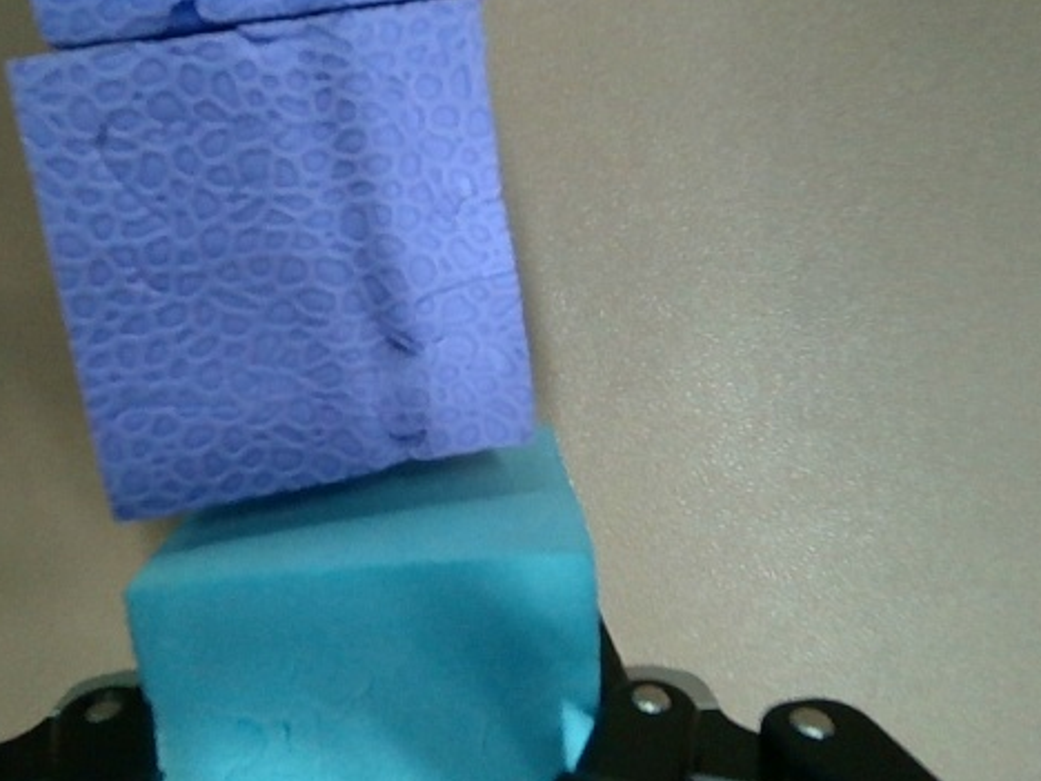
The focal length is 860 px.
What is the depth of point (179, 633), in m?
0.11
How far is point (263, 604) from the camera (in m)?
0.11
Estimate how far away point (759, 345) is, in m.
0.18
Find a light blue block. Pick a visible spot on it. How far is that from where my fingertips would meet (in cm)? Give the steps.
Where the fingertips would meet: pixel (400, 613), depth: about 16.4 cm
Light blue block: pixel (365, 653), depth: about 11.4 cm
Forward = object depth - fingertip depth = 11.4 - 16.4 = -5.0 cm
Right of the fingertips: about -0.1 cm
Down from the fingertips: about -1.3 cm
Distance = sqrt(forward^2 + right^2 + down^2) = sqrt((-5.0)^2 + (-0.1)^2 + (-1.3)^2) = 5.2 cm
